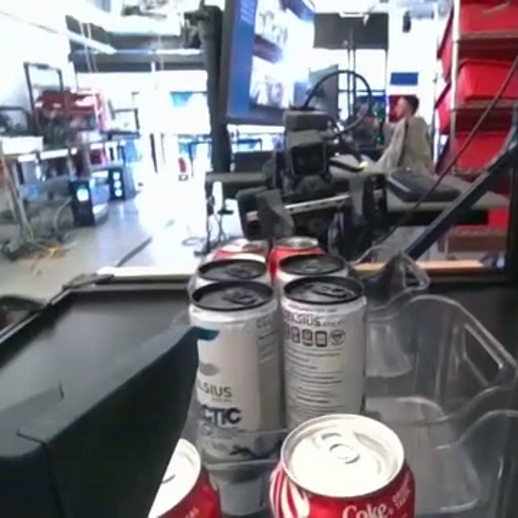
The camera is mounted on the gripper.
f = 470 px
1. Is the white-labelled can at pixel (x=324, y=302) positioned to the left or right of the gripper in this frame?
left
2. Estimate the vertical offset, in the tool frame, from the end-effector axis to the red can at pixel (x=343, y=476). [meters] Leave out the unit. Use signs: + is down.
0.092
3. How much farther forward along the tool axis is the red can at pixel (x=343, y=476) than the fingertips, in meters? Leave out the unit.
0.053
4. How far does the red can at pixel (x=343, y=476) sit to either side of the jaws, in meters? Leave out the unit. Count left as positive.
0.003
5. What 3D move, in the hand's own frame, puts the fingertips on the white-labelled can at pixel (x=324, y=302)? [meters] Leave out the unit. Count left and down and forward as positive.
[0.012, 0.065, 0.164]
